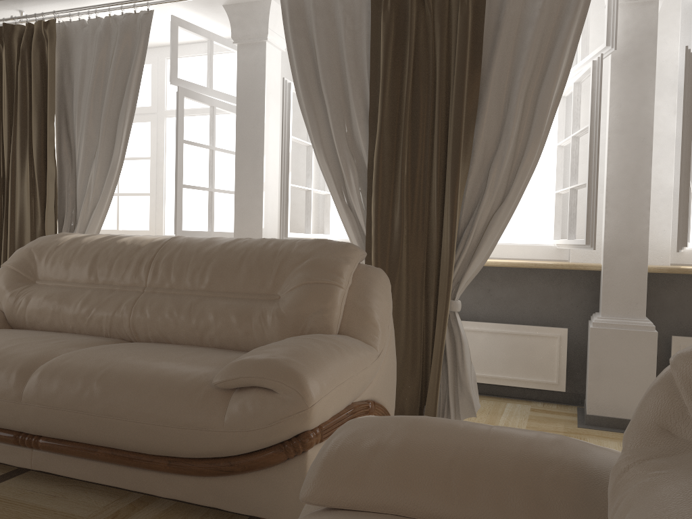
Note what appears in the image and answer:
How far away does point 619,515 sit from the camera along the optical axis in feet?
2.40

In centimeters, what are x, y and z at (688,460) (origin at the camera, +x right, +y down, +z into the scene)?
(41, 24, 72)

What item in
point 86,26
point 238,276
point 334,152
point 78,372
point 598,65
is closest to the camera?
point 78,372

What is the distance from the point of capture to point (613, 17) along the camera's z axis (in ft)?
9.15

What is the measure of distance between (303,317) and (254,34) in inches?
83.3

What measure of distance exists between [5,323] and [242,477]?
5.40 ft

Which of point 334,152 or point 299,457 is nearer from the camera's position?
point 299,457

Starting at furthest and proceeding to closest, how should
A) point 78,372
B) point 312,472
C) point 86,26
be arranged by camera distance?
point 86,26 > point 78,372 > point 312,472

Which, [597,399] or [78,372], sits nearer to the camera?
[78,372]

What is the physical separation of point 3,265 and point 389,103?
6.61 feet

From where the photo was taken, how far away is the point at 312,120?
3122mm

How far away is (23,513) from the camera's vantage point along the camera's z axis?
6.27ft

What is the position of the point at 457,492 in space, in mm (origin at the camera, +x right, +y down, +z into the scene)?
(175, 364, 938)

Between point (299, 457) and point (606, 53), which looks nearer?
point (299, 457)

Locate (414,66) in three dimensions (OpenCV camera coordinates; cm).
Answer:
(33, -92, 287)

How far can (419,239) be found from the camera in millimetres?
2904

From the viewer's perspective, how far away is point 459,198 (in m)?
2.76

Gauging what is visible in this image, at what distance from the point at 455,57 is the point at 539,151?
585 millimetres

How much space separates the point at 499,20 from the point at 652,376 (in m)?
1.83

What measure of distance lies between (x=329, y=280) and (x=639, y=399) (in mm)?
1703

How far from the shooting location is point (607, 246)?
297cm

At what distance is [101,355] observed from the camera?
208cm

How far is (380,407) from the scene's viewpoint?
2.28 meters
